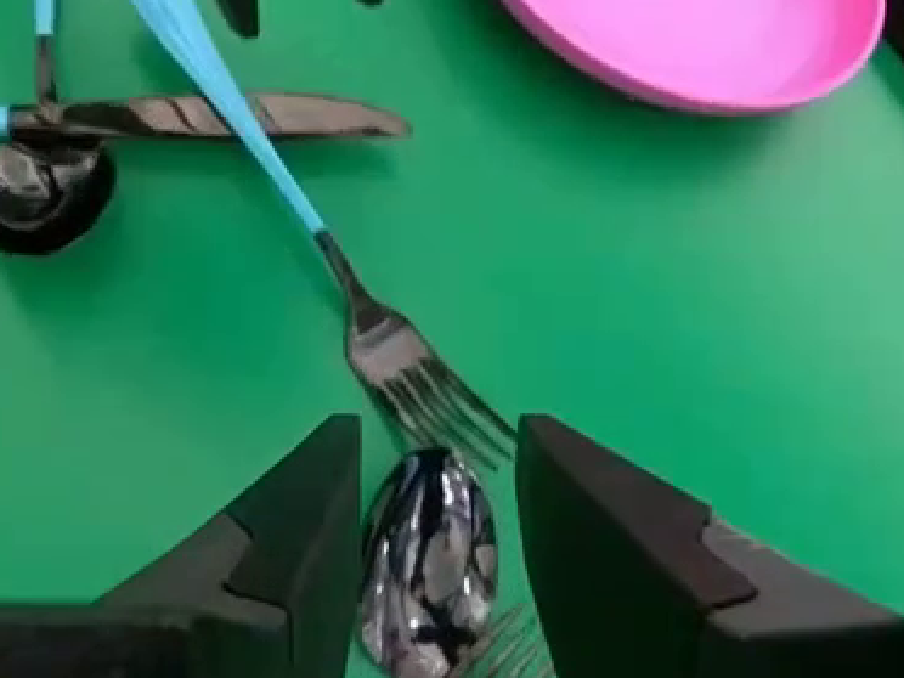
the spoon bowl near (426, 550) up/down from approach axis (gripper frame)	Down by 3 inches.
the blue-handled knife near (168, 120) along-axis offset from the jaw tips	7 inches.
offset from gripper axis to the blue-handled knife near (168, 120)	Left by 3 inches; up by 1 inch.
range to the spoon bowl near (426, 550)	9 inches.
